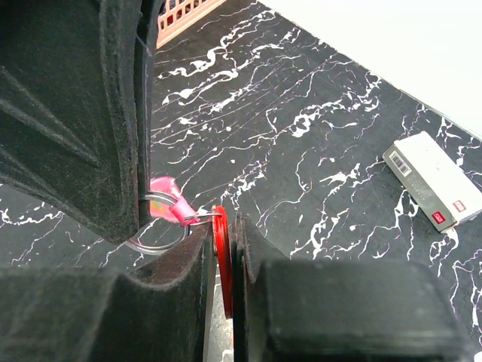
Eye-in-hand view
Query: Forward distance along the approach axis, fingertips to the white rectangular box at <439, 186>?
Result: Looks like 12.2cm.
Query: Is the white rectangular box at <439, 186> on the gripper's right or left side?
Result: I'd say right.
